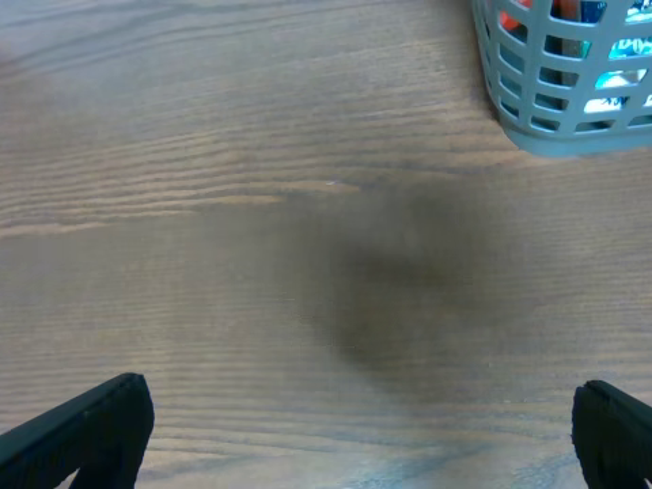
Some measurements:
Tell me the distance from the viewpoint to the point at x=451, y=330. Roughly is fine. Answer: ~0.28 m
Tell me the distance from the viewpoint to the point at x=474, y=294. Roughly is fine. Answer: ~0.29 m
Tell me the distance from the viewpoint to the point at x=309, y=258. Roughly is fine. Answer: ~0.33 m
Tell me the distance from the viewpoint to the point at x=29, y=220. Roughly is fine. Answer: ~0.41 m
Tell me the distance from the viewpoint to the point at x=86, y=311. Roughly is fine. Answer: ~0.36 m
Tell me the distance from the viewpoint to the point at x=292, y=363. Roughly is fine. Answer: ~0.30 m
